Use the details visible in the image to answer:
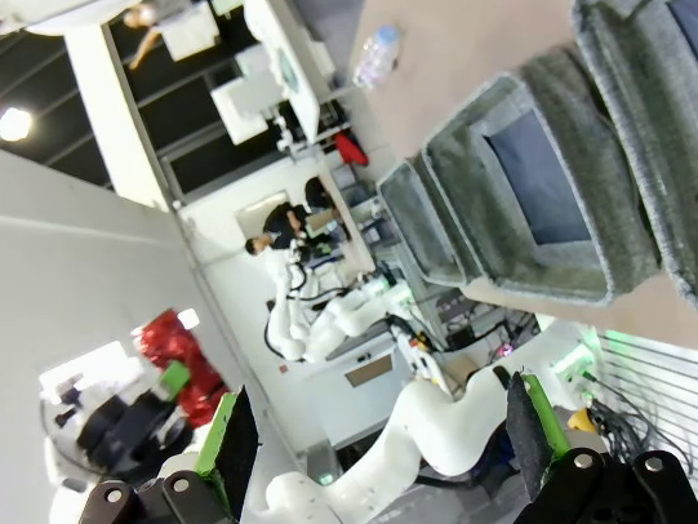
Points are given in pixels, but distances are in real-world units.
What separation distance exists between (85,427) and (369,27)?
2.561ft

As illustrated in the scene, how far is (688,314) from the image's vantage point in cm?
35.8

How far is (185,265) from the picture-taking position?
544.8 centimetres

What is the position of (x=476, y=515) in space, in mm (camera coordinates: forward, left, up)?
(3499, -1072, -2142)

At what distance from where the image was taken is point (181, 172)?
19.072 ft

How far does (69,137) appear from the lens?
5.010 metres

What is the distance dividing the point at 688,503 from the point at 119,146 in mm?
6129

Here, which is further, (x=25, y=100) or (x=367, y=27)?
(x=25, y=100)

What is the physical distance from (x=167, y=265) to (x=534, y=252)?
4.782 m

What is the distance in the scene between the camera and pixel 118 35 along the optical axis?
17.194 feet

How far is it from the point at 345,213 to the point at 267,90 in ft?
9.398

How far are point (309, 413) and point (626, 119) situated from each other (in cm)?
585.1

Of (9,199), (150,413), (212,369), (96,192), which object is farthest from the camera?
(96,192)

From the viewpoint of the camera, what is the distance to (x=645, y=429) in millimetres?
721

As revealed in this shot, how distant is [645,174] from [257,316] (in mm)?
5837

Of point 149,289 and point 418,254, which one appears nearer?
point 418,254

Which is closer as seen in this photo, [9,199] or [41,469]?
[41,469]

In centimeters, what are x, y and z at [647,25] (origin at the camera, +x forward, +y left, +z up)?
(25.1, -20.4, 16.6)

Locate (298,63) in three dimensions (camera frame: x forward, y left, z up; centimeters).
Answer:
(175.3, 20.2, 78.3)

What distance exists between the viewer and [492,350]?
259.9cm

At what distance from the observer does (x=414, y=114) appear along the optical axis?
819 millimetres

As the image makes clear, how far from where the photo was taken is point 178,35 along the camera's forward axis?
4.208 m

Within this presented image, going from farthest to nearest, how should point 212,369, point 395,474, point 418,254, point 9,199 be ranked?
point 9,199 > point 418,254 > point 395,474 > point 212,369
